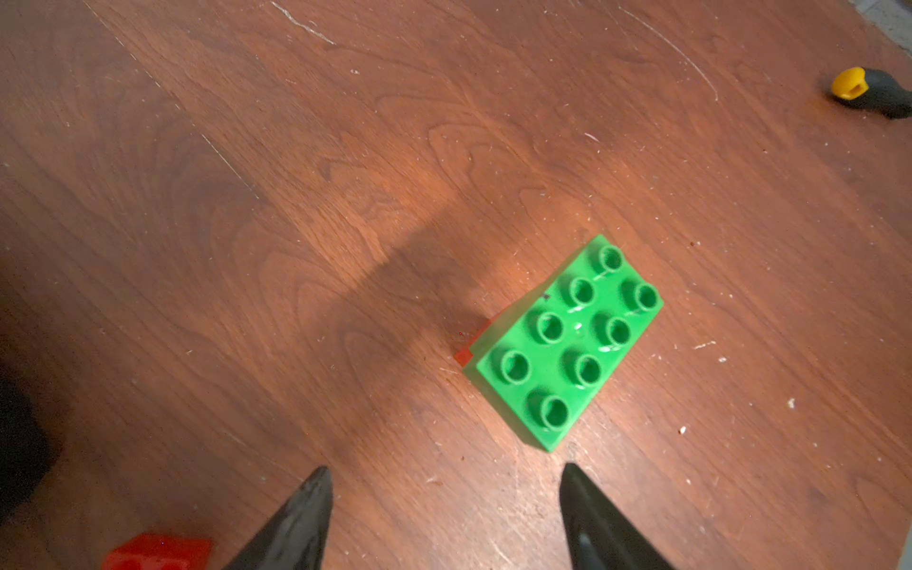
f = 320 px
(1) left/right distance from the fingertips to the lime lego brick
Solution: Right by 1.2 in
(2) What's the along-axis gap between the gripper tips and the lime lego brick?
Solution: 0.7 in
